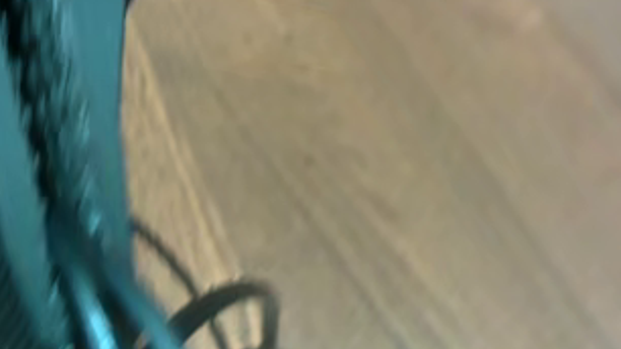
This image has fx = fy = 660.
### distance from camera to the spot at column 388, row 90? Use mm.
Approximately 538 mm.

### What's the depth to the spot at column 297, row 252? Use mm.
Approximately 419 mm.

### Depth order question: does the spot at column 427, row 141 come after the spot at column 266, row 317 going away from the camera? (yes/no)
Yes.

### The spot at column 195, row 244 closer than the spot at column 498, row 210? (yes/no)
Yes.

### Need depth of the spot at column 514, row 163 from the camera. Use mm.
Approximately 523 mm.

